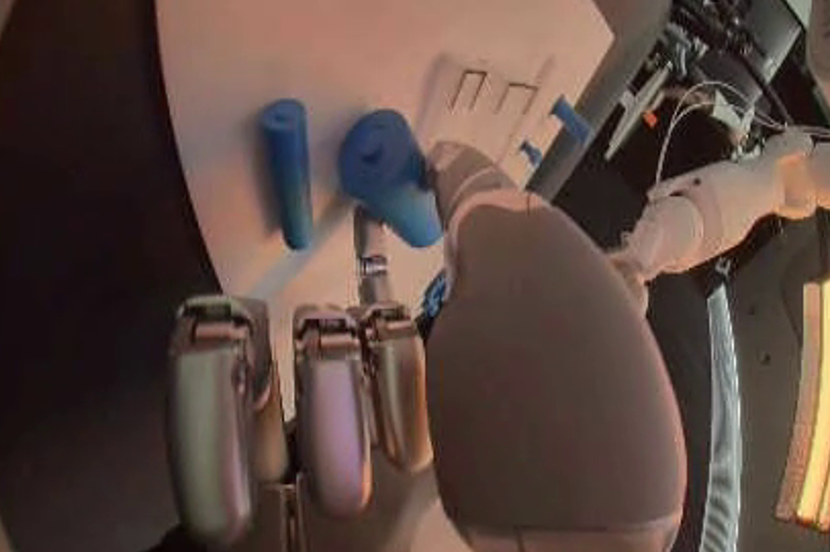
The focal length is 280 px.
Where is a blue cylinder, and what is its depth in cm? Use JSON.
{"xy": [289, 168], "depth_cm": 7.9}
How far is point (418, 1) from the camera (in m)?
0.085
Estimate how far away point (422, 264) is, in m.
0.279
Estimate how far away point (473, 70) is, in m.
0.116
